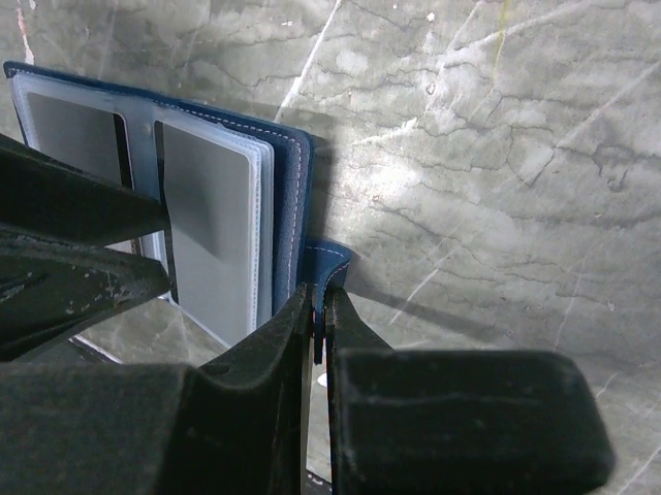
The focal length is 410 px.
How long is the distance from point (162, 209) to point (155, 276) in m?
0.040

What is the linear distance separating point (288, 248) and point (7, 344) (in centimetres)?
8.8

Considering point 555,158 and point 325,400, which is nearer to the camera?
point 325,400

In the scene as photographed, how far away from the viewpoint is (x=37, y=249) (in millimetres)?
112

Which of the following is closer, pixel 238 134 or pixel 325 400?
pixel 325 400

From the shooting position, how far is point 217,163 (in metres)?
0.141

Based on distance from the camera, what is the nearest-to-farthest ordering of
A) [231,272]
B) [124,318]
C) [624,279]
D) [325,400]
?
[325,400], [624,279], [231,272], [124,318]

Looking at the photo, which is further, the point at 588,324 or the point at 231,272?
the point at 231,272

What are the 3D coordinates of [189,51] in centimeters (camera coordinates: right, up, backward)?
(-5.3, 6.9, -14.4)

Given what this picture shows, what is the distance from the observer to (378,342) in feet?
0.300

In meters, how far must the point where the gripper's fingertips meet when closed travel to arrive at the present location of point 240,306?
0.041

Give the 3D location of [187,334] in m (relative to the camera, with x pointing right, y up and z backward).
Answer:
(-0.081, -0.048, -0.217)

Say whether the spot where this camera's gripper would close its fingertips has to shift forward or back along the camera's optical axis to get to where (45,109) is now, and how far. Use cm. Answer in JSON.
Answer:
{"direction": "forward", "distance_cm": 3.0}

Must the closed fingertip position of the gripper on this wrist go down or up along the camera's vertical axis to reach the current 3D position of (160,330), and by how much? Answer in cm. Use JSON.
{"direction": "down", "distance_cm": 3.1}

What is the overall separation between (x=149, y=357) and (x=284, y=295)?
13.5 cm

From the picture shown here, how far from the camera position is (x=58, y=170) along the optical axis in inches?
5.79

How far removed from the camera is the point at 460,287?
138 millimetres

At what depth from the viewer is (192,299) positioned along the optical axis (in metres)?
0.182

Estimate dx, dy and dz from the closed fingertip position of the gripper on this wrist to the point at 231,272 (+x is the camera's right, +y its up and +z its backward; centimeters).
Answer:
(-3.9, 0.6, -1.0)

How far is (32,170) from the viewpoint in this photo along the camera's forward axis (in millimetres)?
140

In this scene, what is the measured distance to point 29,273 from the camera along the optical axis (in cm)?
11.0

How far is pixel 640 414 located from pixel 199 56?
0.192 m

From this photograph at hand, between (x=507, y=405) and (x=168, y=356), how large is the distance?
237 mm

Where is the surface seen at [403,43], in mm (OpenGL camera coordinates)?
(18, 57, -114)

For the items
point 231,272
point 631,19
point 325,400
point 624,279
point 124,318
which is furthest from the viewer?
point 124,318

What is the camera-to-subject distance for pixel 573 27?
0.097 metres

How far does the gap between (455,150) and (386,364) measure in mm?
99
